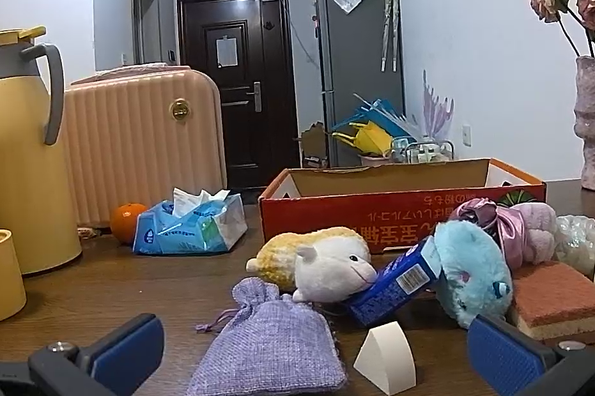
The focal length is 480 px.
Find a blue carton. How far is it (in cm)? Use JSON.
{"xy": [394, 289], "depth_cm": 34.4}
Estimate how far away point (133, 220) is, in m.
0.628
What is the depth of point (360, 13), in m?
3.125
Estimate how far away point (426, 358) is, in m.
0.310
